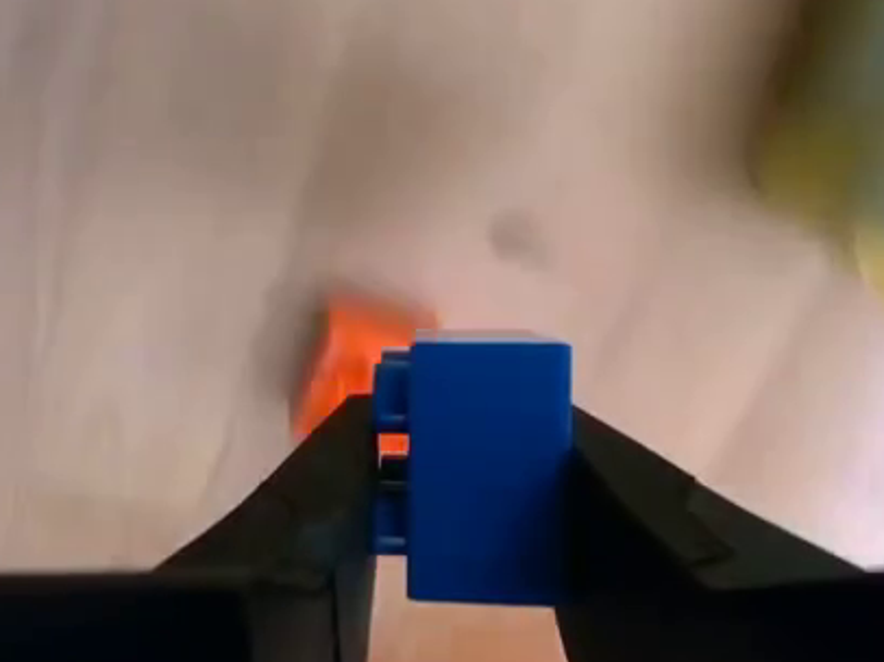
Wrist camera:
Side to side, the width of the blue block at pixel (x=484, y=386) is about 1.9 centimeters.
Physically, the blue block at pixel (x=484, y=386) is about 3.1 centimeters in length.
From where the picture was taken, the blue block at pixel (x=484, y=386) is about 8.2 centimeters away.
